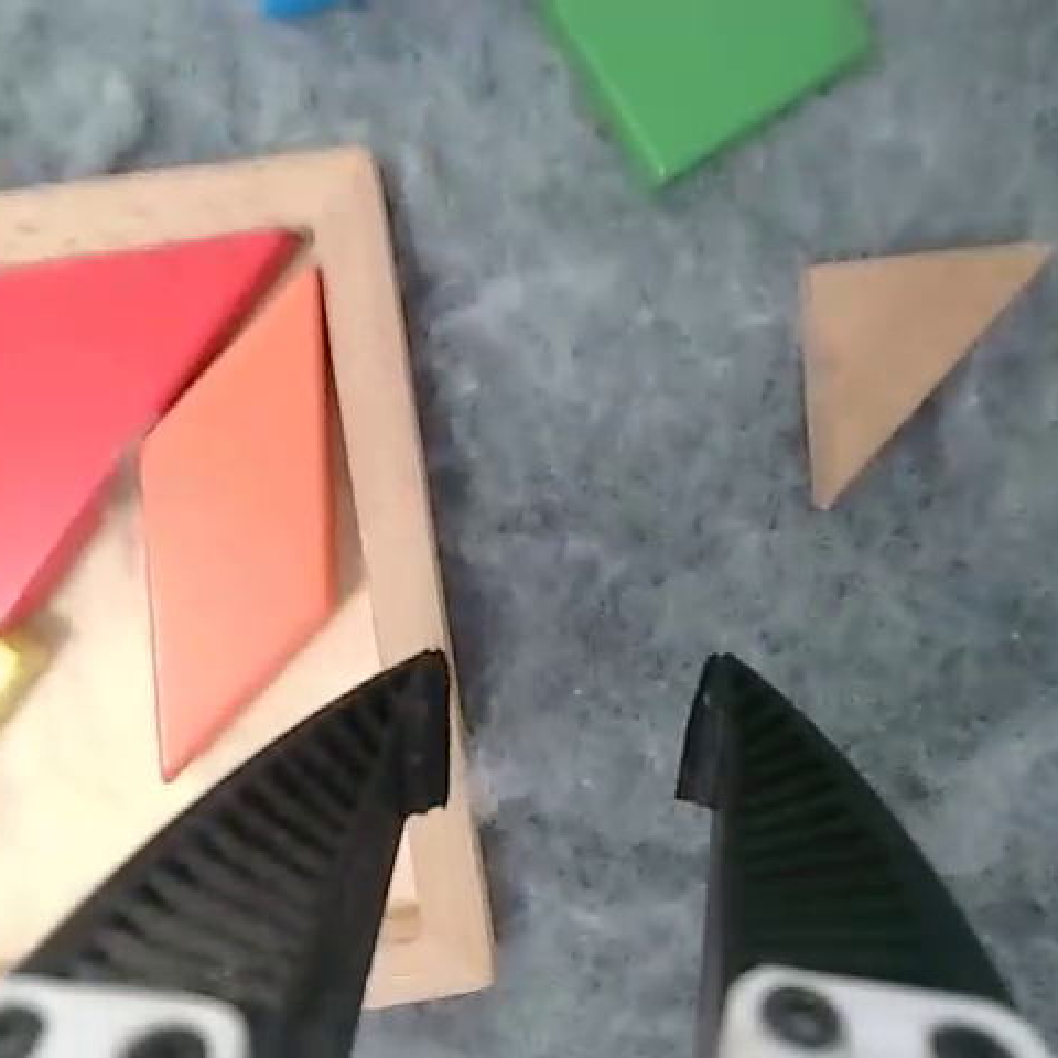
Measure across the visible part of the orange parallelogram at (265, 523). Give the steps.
Physical size ≈ 2.8 cm
Edges: (141, 527), (335, 521)
Size in pixels = √((335 − 141)² + (527 − 521)²) = 194 px
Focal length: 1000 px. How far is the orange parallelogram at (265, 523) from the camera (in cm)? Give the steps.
Depth = focal length × physical size / size in pixels = 1000 × 2.8 / 194 = 14.4 cm
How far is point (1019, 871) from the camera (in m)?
0.159
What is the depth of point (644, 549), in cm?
15.3
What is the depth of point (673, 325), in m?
0.150
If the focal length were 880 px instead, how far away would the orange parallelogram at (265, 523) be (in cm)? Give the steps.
Depth = focal length × physical size / size in pixels = 880 × 2.8 / 194 = 12.7 cm
